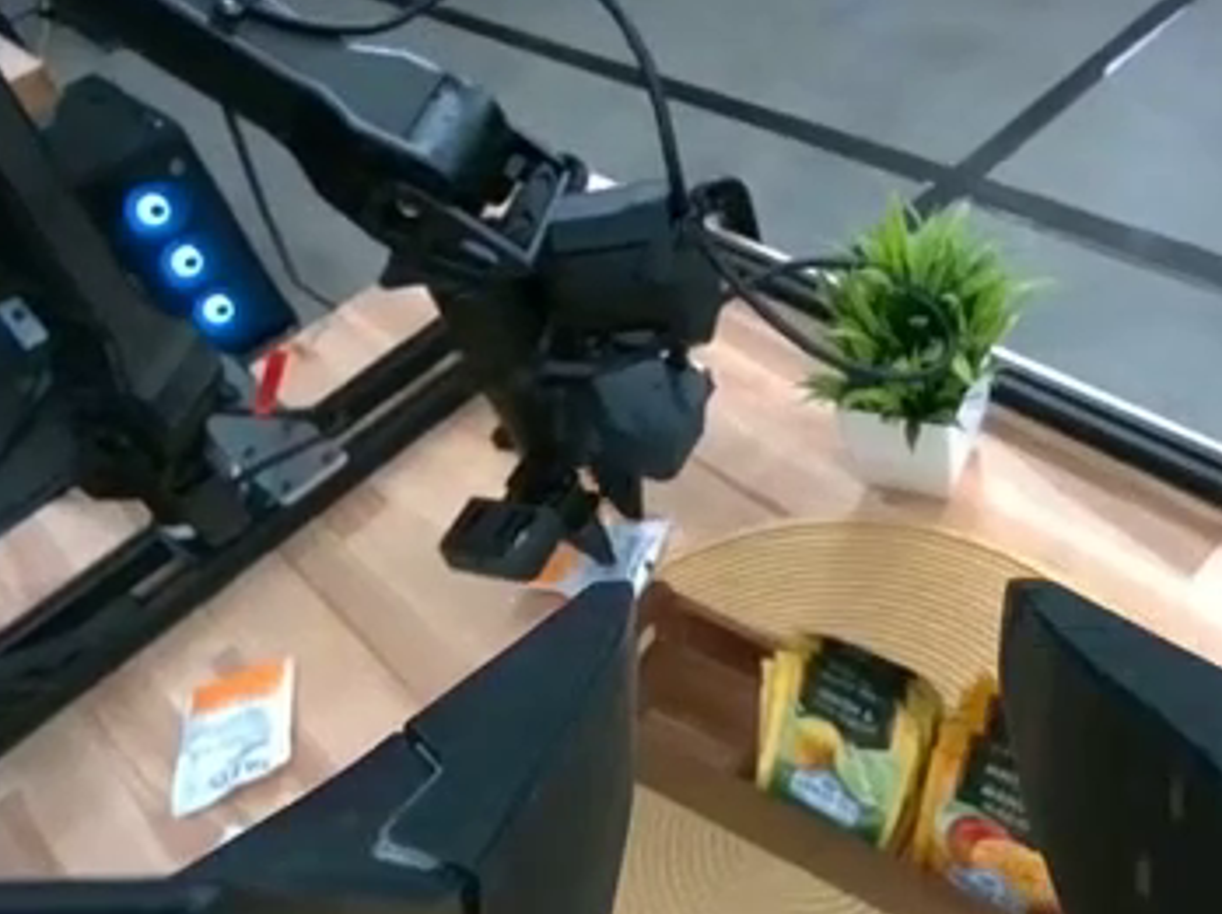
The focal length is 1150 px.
<question>The small green potted plant: how wide?</question>
<answer>approximately 0.083 metres</answer>
<question>The small green potted plant — how long is it?</question>
<answer>approximately 0.154 metres</answer>
<question>the depth at the small green potted plant?</question>
<answer>approximately 0.558 metres</answer>
